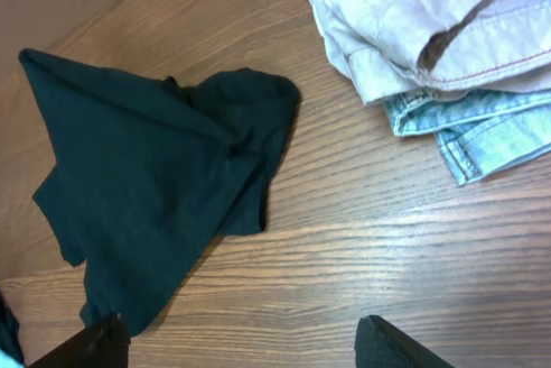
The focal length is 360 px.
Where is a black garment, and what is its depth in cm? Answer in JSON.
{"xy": [168, 149], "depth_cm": 39.3}
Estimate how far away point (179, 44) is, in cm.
45.7
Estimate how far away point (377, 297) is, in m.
0.307
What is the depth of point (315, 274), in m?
0.337
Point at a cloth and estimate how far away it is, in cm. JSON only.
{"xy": [496, 128], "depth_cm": 25.1}
